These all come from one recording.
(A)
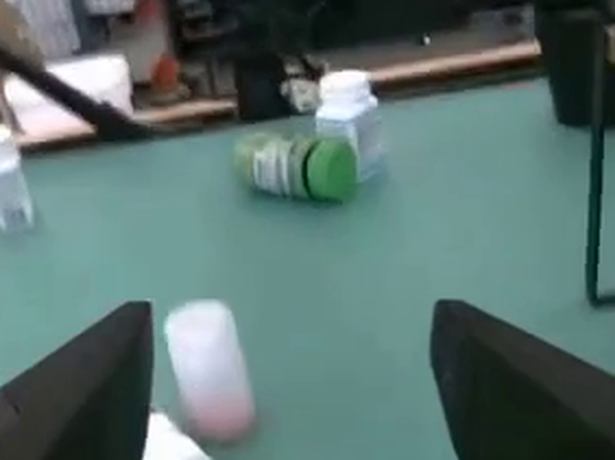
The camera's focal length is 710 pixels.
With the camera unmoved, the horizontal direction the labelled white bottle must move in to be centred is right.
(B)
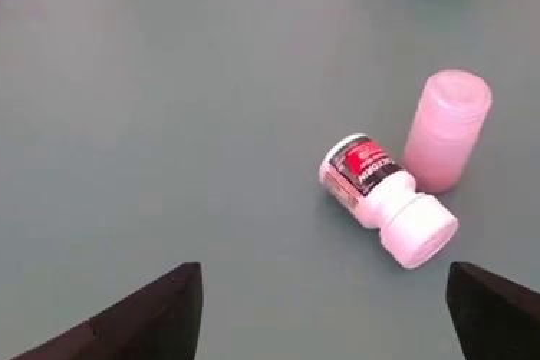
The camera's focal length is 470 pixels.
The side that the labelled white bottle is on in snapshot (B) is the right.
